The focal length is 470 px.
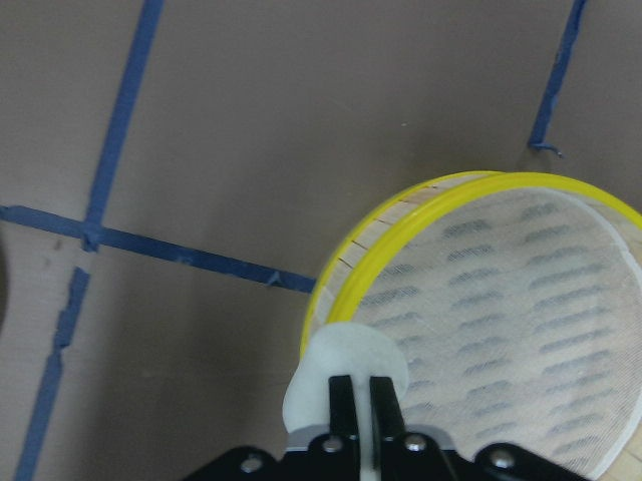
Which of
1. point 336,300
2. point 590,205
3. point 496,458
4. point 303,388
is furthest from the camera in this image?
point 590,205

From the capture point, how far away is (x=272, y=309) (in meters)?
0.280

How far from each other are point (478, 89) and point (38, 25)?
25.1 cm

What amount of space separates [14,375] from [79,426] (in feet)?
0.151

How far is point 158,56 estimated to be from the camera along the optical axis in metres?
0.255

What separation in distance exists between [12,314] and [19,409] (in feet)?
0.180

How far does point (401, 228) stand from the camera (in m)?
0.221

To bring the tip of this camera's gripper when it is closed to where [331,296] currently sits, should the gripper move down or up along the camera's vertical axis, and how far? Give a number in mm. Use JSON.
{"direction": "up", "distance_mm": 29}

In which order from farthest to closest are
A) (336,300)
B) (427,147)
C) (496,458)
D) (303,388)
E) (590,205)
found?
1. (427,147)
2. (590,205)
3. (336,300)
4. (303,388)
5. (496,458)

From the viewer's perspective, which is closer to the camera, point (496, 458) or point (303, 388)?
point (496, 458)

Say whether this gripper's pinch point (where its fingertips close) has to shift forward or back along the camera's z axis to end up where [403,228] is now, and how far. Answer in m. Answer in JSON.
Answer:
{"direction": "forward", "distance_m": 0.060}

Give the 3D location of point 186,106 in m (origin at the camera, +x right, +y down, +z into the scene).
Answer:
(-0.077, -0.076, 0.260)

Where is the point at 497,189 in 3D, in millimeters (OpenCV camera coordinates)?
(85, -26, 229)

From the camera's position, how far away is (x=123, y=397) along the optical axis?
0.270 meters

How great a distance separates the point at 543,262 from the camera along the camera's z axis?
0.276 m

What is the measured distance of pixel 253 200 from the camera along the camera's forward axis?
272mm

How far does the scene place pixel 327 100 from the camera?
0.897 ft

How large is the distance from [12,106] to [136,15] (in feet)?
0.268

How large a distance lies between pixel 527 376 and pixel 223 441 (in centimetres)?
18.9

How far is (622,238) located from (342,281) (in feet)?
0.551

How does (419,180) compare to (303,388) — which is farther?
(419,180)

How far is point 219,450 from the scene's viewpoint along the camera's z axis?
28.3 cm

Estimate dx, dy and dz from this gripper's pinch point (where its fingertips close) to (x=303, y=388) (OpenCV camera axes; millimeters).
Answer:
(-20, -5, 8)

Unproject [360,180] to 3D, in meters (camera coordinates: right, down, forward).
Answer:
(0.022, -0.037, 0.282)

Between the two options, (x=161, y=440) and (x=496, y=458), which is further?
(x=161, y=440)

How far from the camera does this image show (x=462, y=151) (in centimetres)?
29.1

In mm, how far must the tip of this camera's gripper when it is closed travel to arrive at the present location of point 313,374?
21
